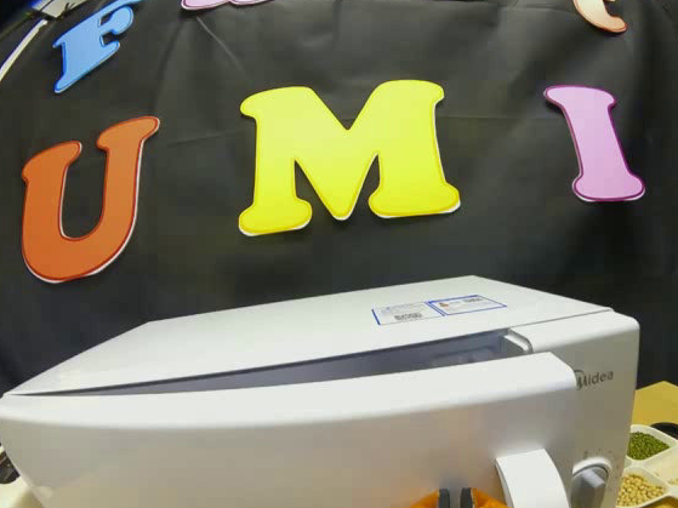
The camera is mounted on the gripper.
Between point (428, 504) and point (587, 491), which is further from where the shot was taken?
Point (587, 491)

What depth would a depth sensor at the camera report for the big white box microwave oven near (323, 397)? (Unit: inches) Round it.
5 inches

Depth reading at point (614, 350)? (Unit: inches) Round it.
6 inches

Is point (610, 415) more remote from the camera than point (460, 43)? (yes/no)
No

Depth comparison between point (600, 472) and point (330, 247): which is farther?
Point (330, 247)

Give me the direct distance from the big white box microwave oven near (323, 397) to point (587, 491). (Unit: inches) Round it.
6 inches

